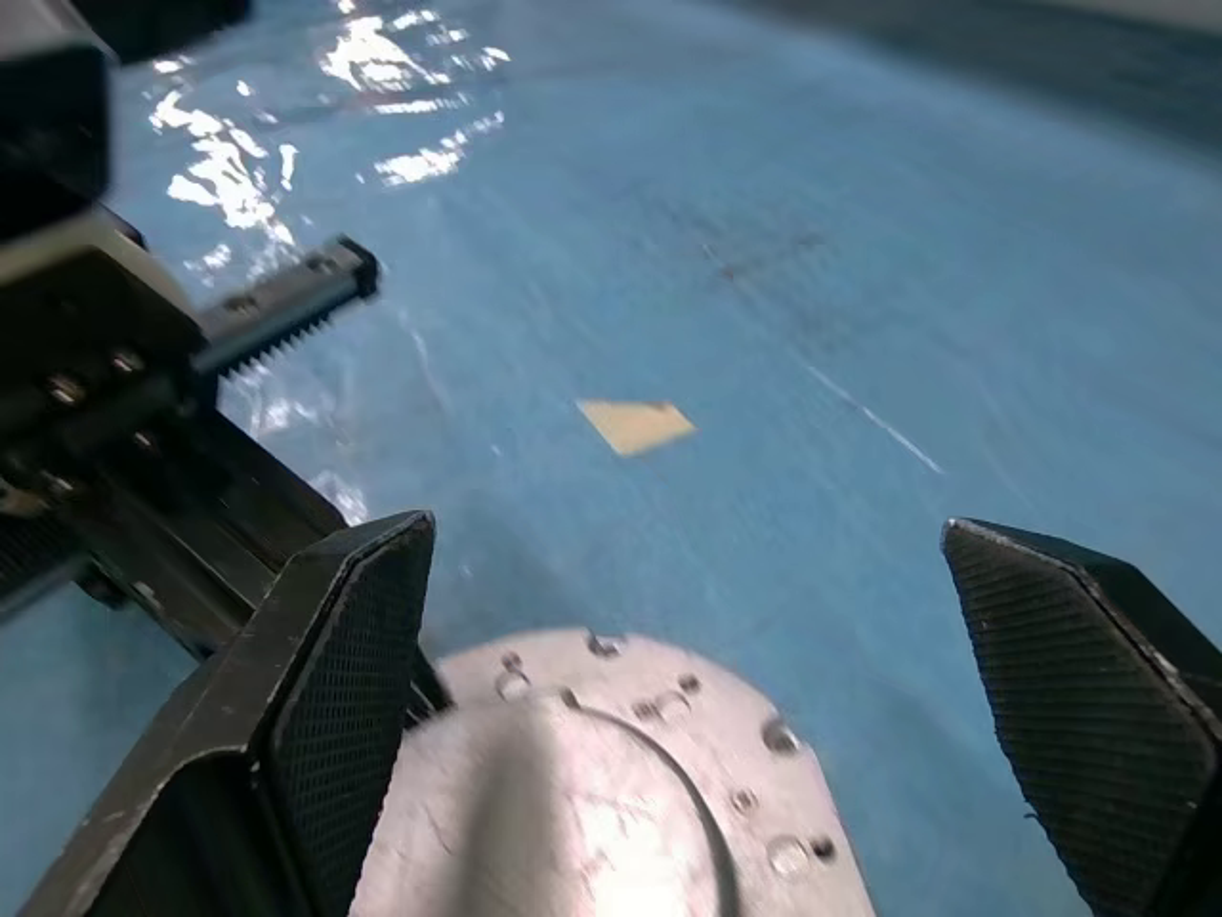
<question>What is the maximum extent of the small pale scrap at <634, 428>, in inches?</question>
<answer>Best guess, 1.1 inches.</answer>
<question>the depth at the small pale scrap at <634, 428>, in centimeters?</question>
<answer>Looks like 22.2 centimeters.</answer>
